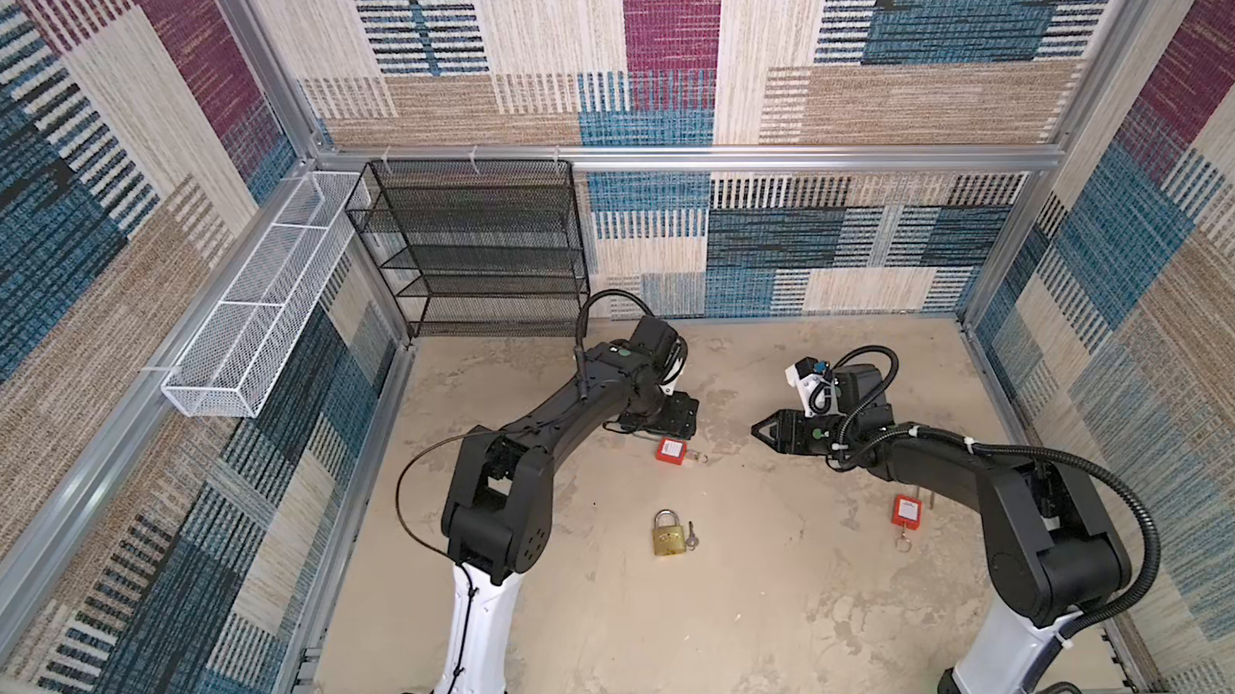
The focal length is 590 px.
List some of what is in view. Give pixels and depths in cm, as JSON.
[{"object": "brass padlock", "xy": [668, 540], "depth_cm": 91.4}, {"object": "black wire mesh shelf rack", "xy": [466, 247], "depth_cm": 112.7}]
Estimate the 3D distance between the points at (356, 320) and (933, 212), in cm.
109.4
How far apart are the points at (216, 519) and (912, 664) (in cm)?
93.2
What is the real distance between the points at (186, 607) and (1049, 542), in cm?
91.9
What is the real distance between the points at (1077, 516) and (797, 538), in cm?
46.5
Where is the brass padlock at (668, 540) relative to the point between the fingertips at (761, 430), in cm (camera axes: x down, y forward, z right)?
16.7, -4.9, -15.1
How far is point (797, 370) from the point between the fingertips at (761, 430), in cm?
11.9
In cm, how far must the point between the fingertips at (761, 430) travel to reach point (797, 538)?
17.9
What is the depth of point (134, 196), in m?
0.641
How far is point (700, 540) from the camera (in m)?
0.930
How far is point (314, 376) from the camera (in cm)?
95.9
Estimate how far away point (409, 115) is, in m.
0.925
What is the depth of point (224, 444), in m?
0.763
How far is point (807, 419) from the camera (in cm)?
87.3
